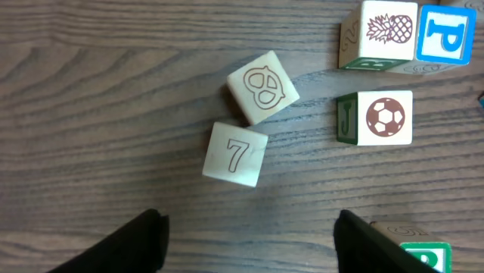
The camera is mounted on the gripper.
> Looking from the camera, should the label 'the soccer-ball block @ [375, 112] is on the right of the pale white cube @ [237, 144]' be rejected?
no
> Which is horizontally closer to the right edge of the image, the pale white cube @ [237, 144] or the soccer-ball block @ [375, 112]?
the soccer-ball block
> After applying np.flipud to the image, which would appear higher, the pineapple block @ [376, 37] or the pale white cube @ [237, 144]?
the pale white cube
